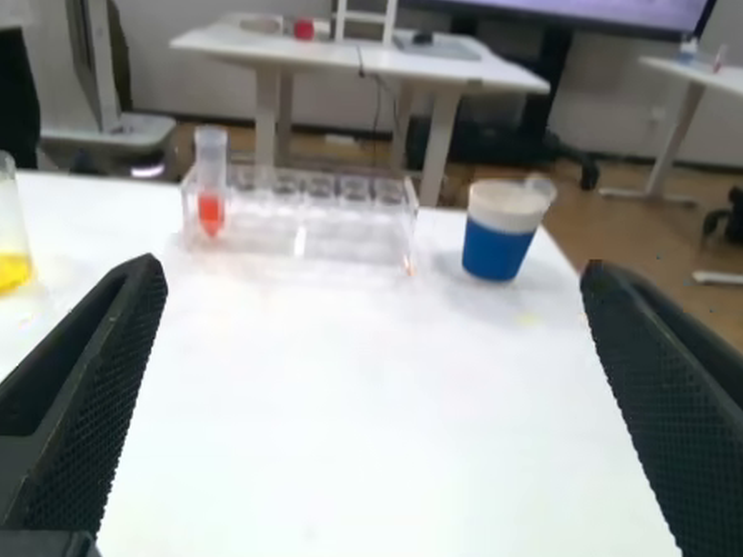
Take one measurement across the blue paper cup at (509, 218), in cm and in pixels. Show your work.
Real size ≈ 10.7 cm
Edges: (503, 282), (514, 181)
Size in pixels = √((514 - 503)² + (282 - 181)²) = 102 px
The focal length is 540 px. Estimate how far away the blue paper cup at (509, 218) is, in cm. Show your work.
Distance = focal length · real size / size in pixels = 540 · 10.7 / 102 = 56.6 cm
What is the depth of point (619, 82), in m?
3.311
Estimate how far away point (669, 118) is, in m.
3.450
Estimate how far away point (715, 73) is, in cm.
236.4
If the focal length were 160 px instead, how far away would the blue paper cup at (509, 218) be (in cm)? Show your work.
Distance = focal length · real size / size in pixels = 160 · 10.7 / 102 = 16.8 cm
